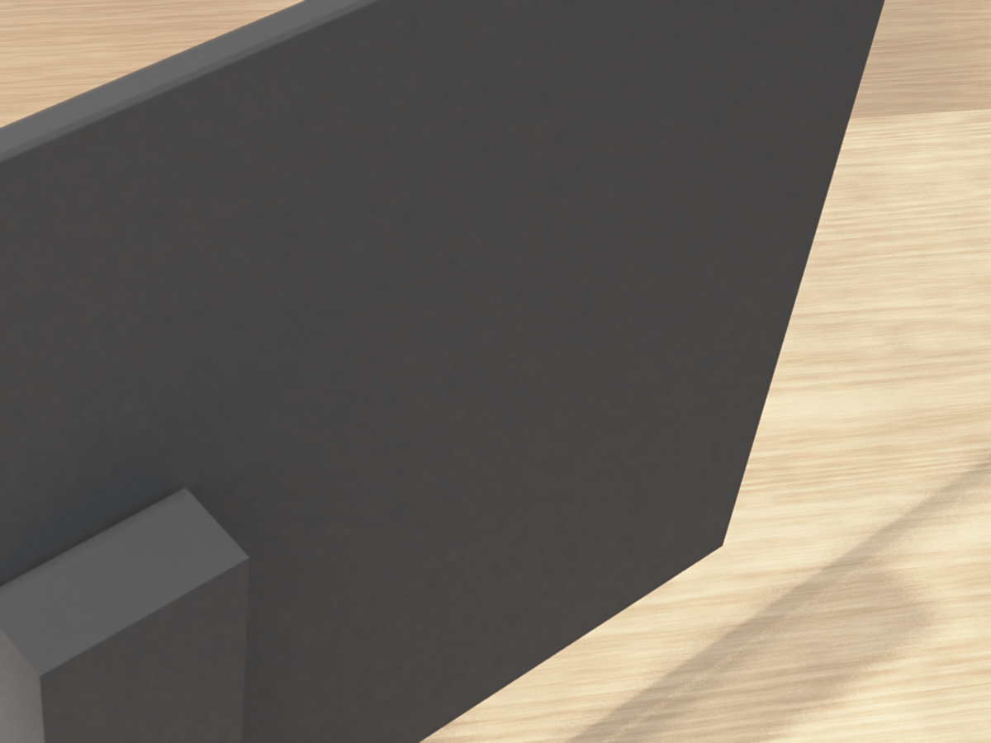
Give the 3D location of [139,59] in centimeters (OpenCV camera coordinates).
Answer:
(-31.8, -27.9, 196.8)

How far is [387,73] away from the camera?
1.519 ft

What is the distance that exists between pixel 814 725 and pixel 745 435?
0.160m

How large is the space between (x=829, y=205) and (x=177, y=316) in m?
0.599

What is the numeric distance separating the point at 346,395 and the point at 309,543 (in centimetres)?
5.3

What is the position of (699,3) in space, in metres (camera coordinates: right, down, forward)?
(0.049, -0.088, 0.528)

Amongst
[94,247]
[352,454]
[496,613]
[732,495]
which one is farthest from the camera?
[732,495]

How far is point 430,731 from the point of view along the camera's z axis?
69.7cm

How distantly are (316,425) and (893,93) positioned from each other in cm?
159.6

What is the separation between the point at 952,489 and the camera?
91.0 cm

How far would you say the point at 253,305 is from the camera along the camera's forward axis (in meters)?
0.484

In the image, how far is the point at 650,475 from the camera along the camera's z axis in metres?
0.685

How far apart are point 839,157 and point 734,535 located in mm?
244

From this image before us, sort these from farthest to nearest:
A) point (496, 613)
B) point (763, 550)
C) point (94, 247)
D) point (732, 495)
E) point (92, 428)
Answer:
1. point (763, 550)
2. point (732, 495)
3. point (496, 613)
4. point (92, 428)
5. point (94, 247)

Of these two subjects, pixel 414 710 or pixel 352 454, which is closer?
pixel 352 454

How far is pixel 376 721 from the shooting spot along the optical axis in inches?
26.16

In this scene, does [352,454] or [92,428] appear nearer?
[92,428]

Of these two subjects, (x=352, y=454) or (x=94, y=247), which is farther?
(x=352, y=454)

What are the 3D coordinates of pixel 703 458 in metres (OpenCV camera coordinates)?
(0.066, 0.028, 0.704)

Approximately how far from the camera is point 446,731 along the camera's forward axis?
80.3 centimetres

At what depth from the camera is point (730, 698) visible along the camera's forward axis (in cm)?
82.7

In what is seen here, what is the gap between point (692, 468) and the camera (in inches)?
27.69

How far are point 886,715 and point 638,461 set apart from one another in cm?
21.4
